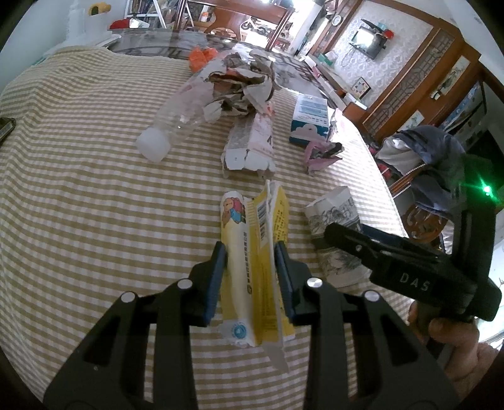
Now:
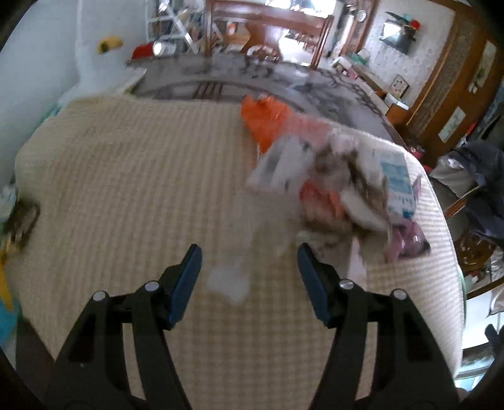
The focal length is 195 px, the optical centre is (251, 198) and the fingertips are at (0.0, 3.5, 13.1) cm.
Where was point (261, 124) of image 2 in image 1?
[202, 63]
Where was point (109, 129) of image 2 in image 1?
[84, 68]
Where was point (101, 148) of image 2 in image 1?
[77, 79]
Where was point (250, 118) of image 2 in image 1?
[194, 60]
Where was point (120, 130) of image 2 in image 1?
[93, 69]
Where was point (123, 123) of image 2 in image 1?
[97, 65]
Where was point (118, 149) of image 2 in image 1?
[91, 81]
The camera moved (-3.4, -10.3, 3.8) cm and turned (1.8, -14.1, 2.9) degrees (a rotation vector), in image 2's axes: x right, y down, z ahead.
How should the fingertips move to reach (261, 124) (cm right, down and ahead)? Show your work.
Match in image 1: (202, 63)
Lens distortion: too large to triangulate
Estimated depth ≈ 21.1 cm
Right of the camera ≈ 1.1 cm
Down from the camera ≈ -8.4 cm
Offset = (right, down, depth) − fingertips = (1.1, -8.4, 21.1) − (0.0, 3.5, 13.1) = (1.1, -11.9, 8.0) cm
Between the fingers? no
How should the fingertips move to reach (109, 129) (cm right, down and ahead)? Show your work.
Match in image 1: (84, 68)
Lens distortion: too large to triangulate
Estimated depth ≈ 21.8 cm
Right of the camera ≈ -21.1 cm
Down from the camera ≈ -10.2 cm
Offset = (right, down, depth) − fingertips = (-21.1, -10.2, 21.8) − (0.0, 3.5, 13.1) = (-21.1, -13.7, 8.7) cm
Between the fingers? no
